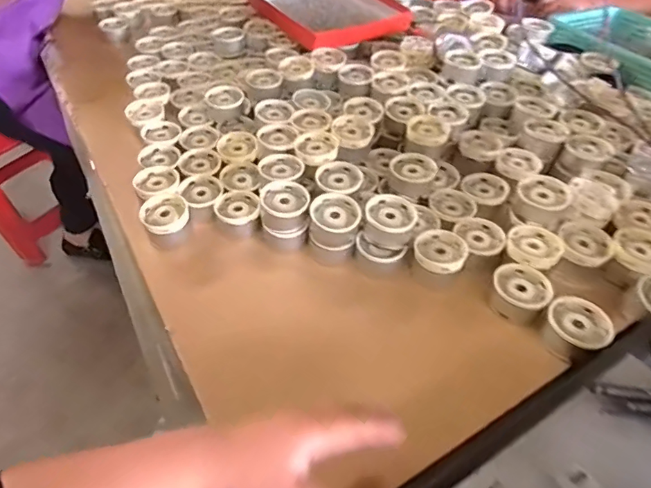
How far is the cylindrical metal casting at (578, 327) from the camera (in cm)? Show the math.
Opposite edges: (540, 330), (615, 330)
Real size: about 9.0 cm
Size in pixels = 615 - 540 = 75 px
Focal length: about 460 px
Depth = focal length * real size / size in pixels = 460 * 9.0 / 75 = 55.2 cm
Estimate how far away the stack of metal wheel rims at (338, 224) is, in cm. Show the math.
Opposite edges: (334, 192), (334, 264)
Real size: about 10.3 cm
Size in pixels = 264 - 192 = 72 px
Depth = focal length * real size / size in pixels = 460 * 10.3 / 72 = 65.8 cm
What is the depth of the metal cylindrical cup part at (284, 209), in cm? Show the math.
Opposite edges: (284, 180), (284, 238)
Real size: about 8.3 cm
Size in pixels = 238 - 180 = 58 px
Depth = focal length * real size / size in pixels = 460 * 8.3 / 58 = 65.8 cm
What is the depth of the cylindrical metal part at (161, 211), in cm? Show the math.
Opposite edges: (138, 214), (189, 214)
Real size: about 7.4 cm
Size in pixels = 189 - 138 = 51 px
Depth = focal length * real size / size in pixels = 460 * 7.4 / 51 = 66.7 cm
